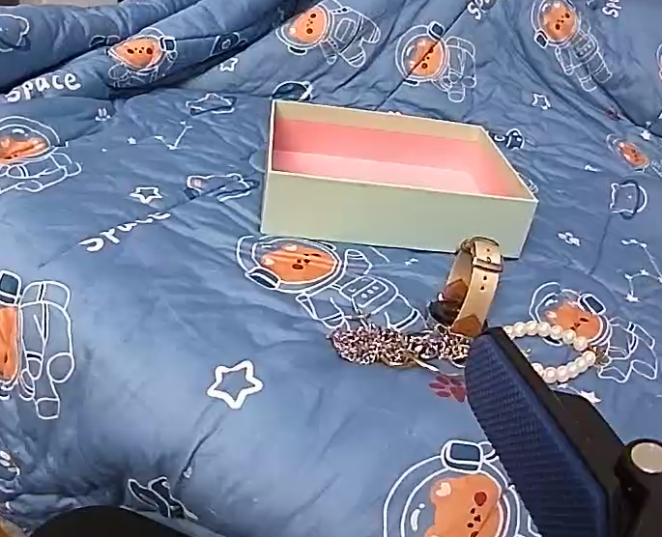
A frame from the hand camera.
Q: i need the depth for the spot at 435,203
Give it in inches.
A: The spot at 435,203 sits about 16.1 in away.
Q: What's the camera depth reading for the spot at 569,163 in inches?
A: About 24.6 in.
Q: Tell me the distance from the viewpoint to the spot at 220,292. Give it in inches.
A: The depth is 13.4 in.
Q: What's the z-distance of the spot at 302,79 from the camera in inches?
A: Its depth is about 25.4 in.
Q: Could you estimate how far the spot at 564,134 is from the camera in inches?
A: Depth: 26.4 in.
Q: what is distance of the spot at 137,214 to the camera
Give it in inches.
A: Around 15.4 in.
